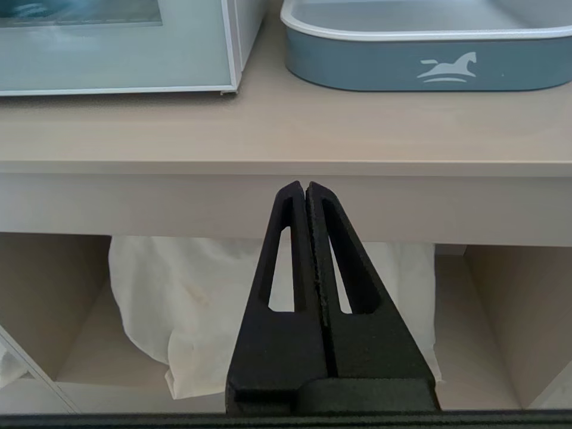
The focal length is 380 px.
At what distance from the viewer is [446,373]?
2.251 ft

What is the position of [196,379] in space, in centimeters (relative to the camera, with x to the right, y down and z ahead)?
(-15.3, 28.2, 65.7)

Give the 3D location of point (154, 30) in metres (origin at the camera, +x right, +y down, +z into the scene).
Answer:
(-0.124, -0.173, 0.358)

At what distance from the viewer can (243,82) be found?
44.0 cm

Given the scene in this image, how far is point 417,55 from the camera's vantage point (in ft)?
1.263

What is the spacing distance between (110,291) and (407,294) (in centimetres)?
61.5

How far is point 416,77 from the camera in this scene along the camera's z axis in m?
0.400

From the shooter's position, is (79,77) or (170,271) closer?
(79,77)

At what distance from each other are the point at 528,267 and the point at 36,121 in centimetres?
70.9

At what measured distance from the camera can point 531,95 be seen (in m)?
0.400

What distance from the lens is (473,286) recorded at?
0.808 meters

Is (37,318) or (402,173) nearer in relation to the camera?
(402,173)

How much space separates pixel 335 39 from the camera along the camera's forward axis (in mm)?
385

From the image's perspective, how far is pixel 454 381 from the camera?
67.7cm

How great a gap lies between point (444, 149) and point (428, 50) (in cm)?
11.7

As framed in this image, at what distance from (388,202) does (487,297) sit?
53.5 cm

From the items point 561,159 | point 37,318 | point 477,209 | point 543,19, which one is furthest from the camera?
point 37,318

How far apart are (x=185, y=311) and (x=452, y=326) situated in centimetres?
49.8

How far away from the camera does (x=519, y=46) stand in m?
0.377

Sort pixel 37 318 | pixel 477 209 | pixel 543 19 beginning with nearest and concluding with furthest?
pixel 477 209, pixel 543 19, pixel 37 318

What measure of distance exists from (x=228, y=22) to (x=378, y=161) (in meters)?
0.185

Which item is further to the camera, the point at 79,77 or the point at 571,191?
the point at 79,77

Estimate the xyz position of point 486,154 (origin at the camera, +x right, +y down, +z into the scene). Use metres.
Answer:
(0.165, -0.050, 0.324)
